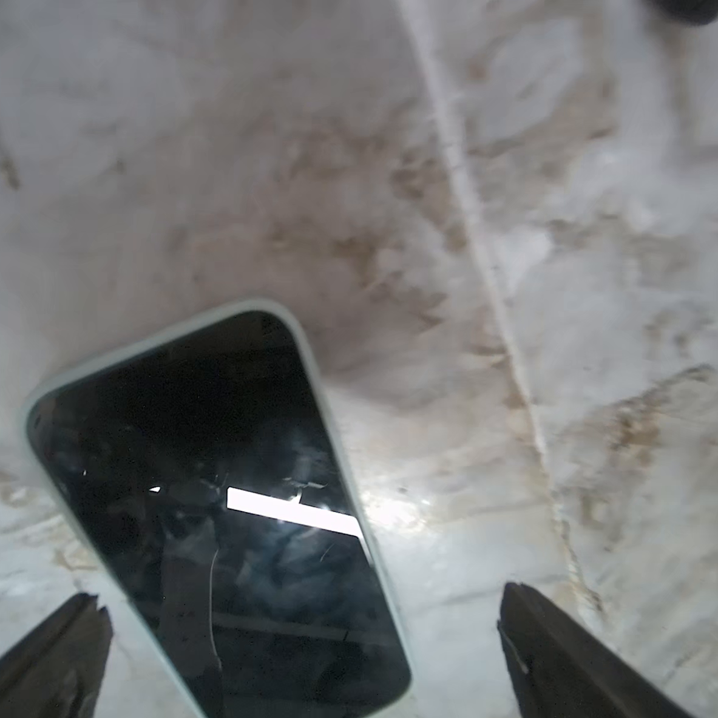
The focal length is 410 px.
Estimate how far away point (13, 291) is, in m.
0.097
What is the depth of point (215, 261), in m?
0.104
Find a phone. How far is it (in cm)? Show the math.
Location: (184, 441)
Edge pixels: (119, 584), (351, 488)
Span in pixels = √((351 − 119)² + (584 − 488)²) = 251 px
Real span ≈ 7.4 cm
Depth = focal length × real span / span in pixels = 410 × 7.4 / 251 = 12.1 cm
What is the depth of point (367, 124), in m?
0.101
